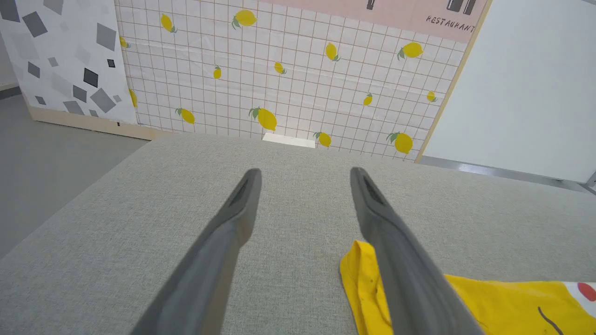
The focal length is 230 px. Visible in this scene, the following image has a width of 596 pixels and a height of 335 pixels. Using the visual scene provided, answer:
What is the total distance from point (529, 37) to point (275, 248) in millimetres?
1337

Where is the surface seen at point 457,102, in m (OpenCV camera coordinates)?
(0.756, -0.268, 1.047)

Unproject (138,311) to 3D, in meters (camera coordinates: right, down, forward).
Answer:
(-0.130, 0.126, 0.179)

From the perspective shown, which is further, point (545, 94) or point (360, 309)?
point (545, 94)

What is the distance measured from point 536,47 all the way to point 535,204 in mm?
960

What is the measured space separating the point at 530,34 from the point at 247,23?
1147 millimetres

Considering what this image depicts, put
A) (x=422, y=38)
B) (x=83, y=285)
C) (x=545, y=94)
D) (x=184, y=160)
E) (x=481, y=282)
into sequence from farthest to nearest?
1. (x=545, y=94)
2. (x=422, y=38)
3. (x=184, y=160)
4. (x=481, y=282)
5. (x=83, y=285)

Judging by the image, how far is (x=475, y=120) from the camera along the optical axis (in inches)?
42.74

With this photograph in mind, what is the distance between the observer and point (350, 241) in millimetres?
258

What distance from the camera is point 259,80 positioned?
86.3 cm

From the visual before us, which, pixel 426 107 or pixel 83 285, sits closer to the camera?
pixel 83 285

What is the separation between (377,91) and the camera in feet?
2.823

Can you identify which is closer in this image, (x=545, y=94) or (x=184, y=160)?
(x=184, y=160)

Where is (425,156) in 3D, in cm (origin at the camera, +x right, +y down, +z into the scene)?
(68.5, -1.5, 119.7)

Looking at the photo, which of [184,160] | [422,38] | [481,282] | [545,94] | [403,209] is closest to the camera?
[481,282]

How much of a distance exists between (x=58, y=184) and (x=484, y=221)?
47.26 inches

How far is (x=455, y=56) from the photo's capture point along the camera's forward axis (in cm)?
78.1

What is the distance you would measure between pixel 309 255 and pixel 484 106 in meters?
1.248

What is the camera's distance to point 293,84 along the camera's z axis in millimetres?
865

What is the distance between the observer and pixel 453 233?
28.8 centimetres

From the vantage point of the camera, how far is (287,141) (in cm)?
94.3

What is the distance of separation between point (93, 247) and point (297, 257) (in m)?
0.208

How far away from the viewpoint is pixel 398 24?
2.450ft
